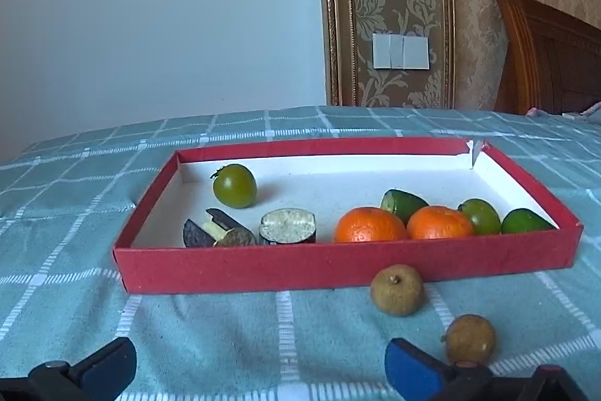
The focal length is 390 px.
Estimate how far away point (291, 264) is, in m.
0.215
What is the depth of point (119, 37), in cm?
74.4
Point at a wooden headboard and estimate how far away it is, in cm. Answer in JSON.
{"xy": [561, 64], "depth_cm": 94.5}
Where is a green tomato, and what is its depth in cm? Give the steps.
Pixel: (236, 189)
Opposite edges: (231, 164), (238, 208)
Span in the image = sqrt((238 - 231)**2 + (208 - 164)**2) = 45 px
Actual span ~ 3.7 cm
Distance from the camera = focal length * actual span / span in the image = 390 * 3.7 / 45 = 32.1 cm
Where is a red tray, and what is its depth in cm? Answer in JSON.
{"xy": [326, 178], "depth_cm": 36.5}
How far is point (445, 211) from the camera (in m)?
0.229
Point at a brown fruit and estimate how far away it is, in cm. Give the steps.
Pixel: (396, 286)
Opposite edges: (391, 266), (402, 316)
Span in the image = sqrt((402 - 391)**2 + (316 - 266)**2) = 51 px
Actual span ~ 2.7 cm
Distance from the camera = focal length * actual span / span in the image = 390 * 2.7 / 51 = 20.6 cm
